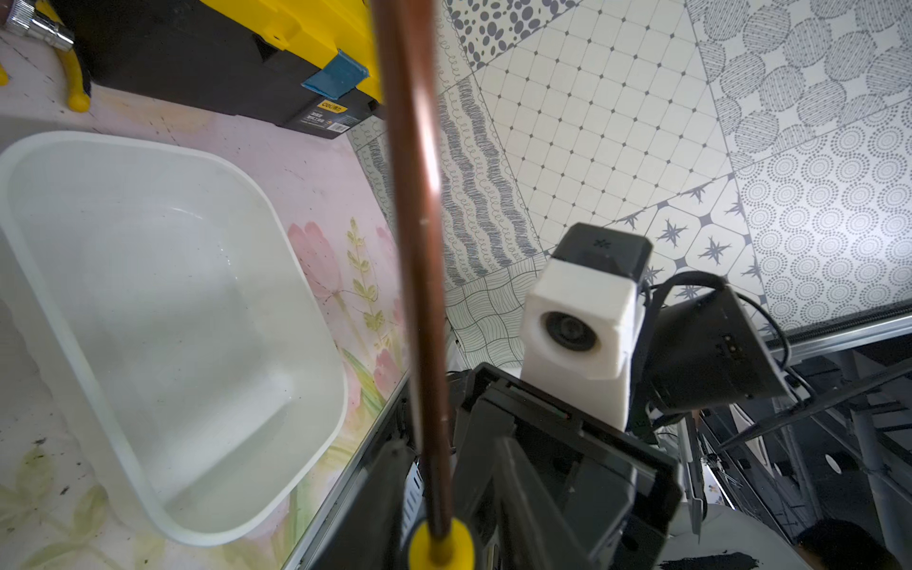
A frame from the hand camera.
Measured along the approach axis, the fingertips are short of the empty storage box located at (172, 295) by 16 cm.
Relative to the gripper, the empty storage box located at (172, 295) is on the left.
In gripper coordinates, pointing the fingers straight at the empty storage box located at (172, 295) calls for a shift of 22 cm to the left and 4 cm down.
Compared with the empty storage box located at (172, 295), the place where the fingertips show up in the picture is lower.
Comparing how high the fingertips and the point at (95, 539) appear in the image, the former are higher.
